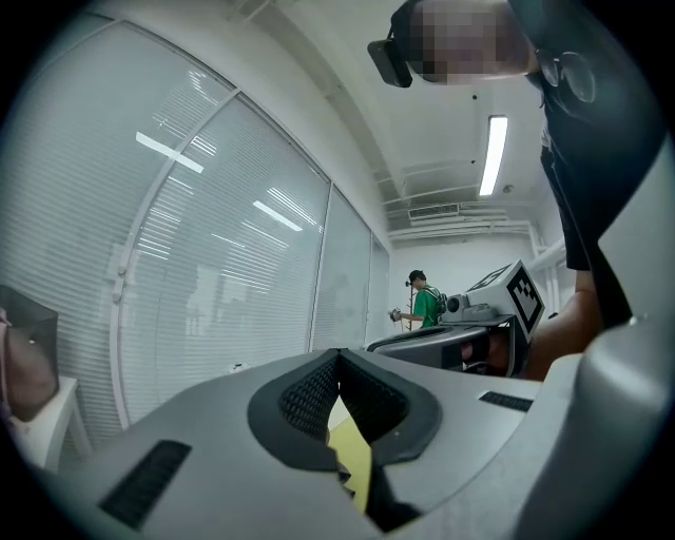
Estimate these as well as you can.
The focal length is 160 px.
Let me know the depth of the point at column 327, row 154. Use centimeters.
~139.2 cm
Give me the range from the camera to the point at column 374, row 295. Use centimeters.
~232.4 cm
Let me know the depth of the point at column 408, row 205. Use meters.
~2.951 m
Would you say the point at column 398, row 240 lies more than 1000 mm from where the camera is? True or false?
True
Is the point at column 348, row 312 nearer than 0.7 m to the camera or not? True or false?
False
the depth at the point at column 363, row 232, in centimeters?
~202.6 cm
